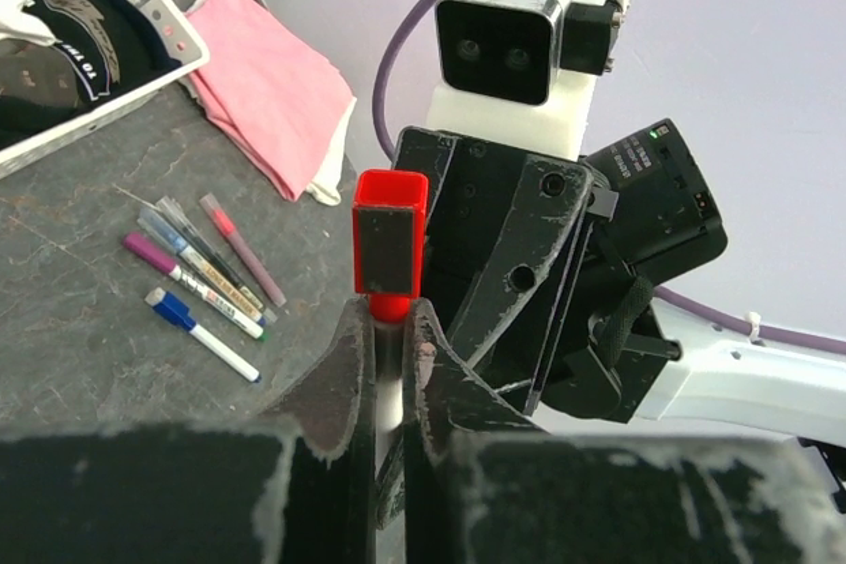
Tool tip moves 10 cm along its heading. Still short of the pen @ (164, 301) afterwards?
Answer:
yes
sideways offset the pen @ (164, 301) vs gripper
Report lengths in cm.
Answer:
left 16.7
